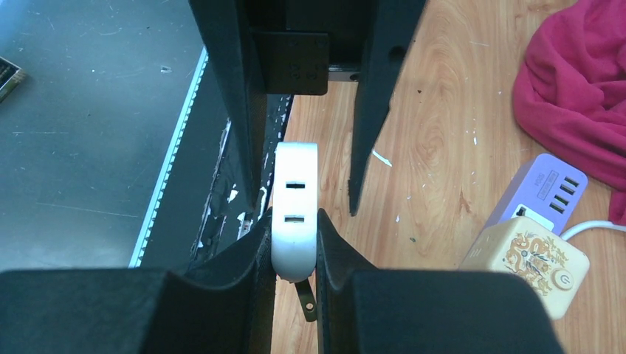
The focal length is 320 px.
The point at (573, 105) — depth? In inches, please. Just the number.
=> 12.6
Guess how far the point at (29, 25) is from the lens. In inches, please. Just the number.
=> 17.7
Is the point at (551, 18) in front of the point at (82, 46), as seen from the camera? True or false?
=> true
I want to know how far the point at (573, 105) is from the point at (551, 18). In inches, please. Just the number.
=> 4.2
